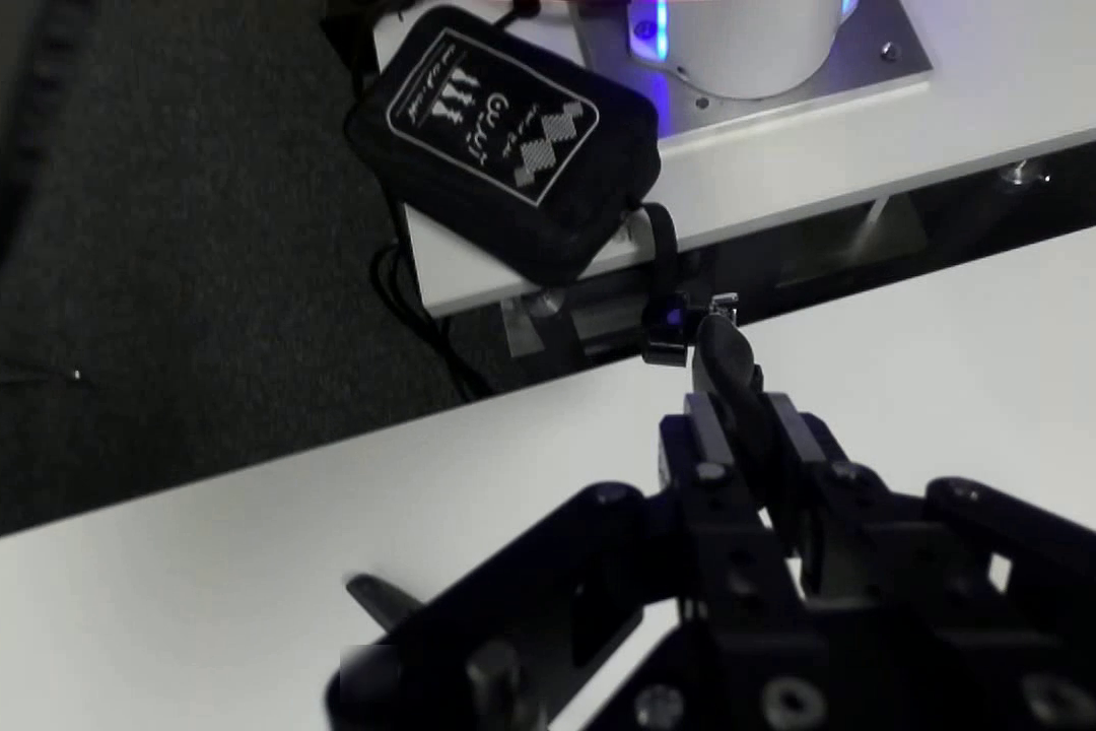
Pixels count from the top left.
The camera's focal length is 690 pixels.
Operator: How long do you think the black case at (506, 142) is? (in centimetres)
Robot: 21.4 cm
Operator: From the camera, how far is the black case at (506, 142)? (in centimetres)
Robot: 47.8 cm
Operator: Give your best guess for how wide the black case at (506, 142) is. (in centimetres)
Robot: 14.7 cm
Operator: what is distance of the white side table at (982, 103) to the camera
(in centimetres)
Robot: 54.7 cm
